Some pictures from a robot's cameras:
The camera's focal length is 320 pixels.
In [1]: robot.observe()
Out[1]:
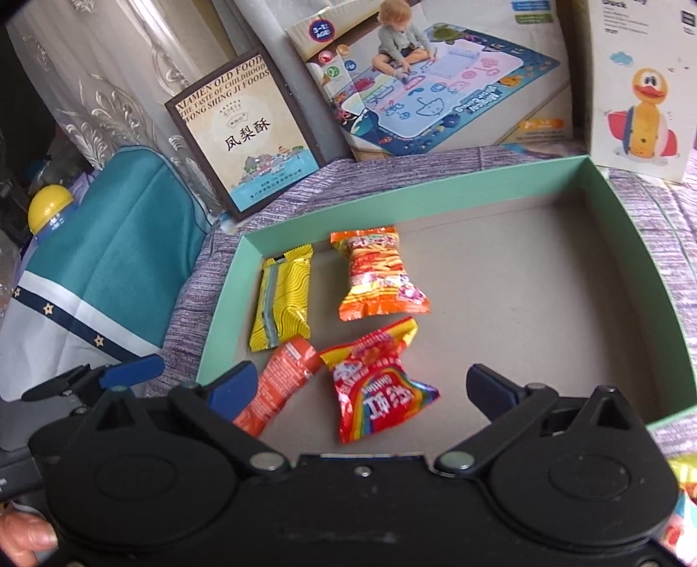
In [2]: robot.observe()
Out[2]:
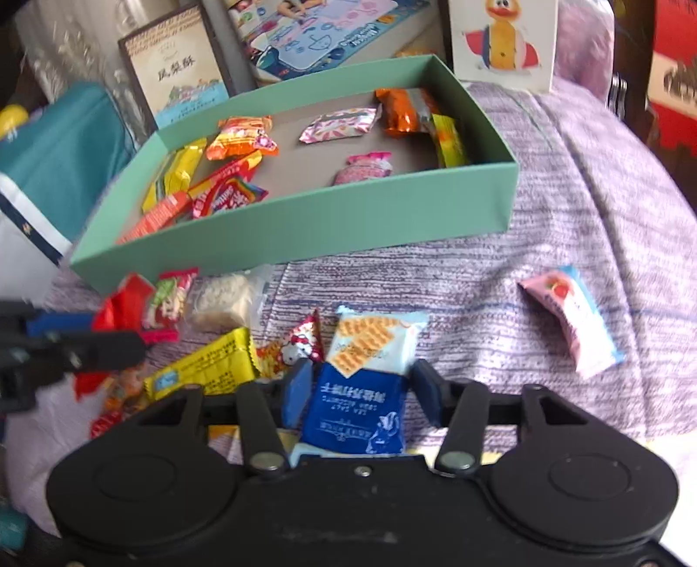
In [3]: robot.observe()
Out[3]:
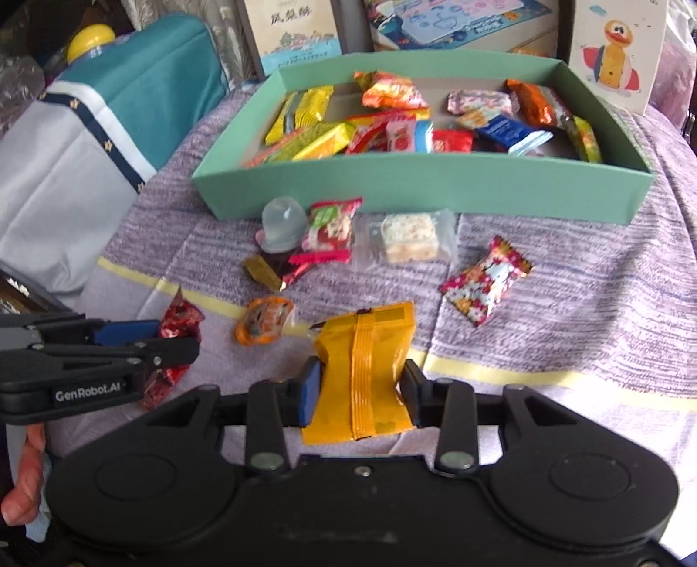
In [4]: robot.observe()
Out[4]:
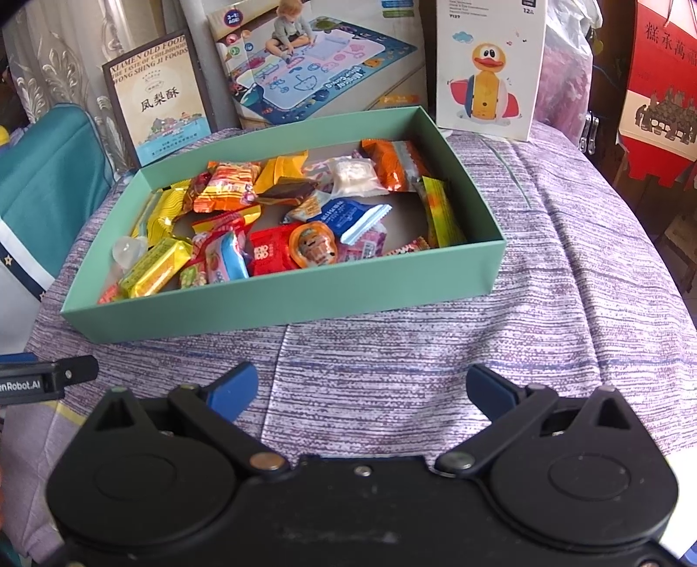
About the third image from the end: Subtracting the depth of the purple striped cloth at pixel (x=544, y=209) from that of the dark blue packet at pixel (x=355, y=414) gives -82 millimetres.
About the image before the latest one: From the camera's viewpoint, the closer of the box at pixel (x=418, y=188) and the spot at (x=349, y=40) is the box at pixel (x=418, y=188).
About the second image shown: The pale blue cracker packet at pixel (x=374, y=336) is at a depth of 149 millimetres.
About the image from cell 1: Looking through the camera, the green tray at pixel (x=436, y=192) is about 292 millimetres away.
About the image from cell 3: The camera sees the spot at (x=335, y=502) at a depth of 46 millimetres.
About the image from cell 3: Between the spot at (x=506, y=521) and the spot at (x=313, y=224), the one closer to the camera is the spot at (x=506, y=521).
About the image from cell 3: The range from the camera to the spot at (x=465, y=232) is 229 millimetres.
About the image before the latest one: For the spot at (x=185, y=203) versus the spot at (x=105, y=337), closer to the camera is the spot at (x=105, y=337).
